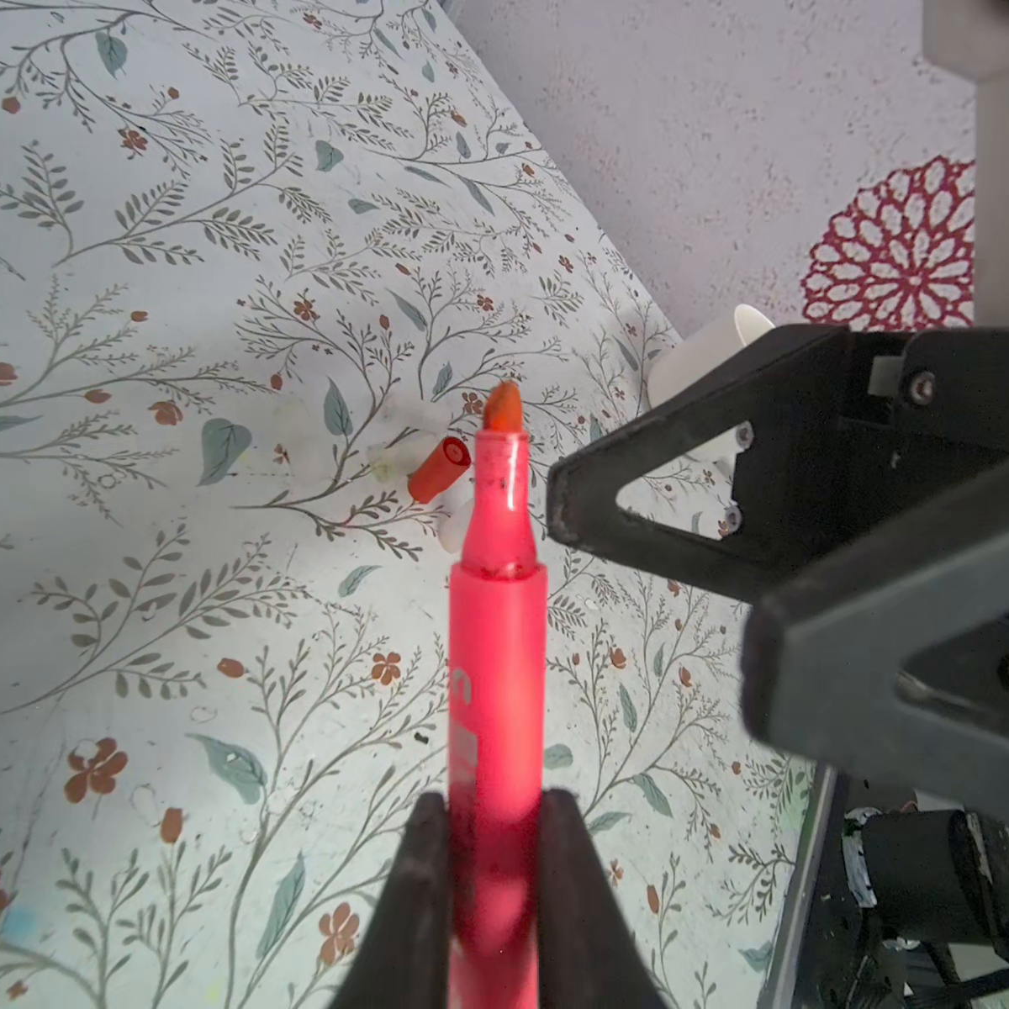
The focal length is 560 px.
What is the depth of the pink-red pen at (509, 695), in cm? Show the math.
Real span ~ 1.5 cm
Opposite edges: (448, 694), (545, 696)
Span in pixels = sqrt((545 - 448)**2 + (696 - 694)**2) = 97 px
Distance = focal length * real span / span in pixels = 560 * 1.5 / 97 = 8.7 cm
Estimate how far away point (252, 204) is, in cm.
31.7
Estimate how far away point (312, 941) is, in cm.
19.3
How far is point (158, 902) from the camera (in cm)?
17.5
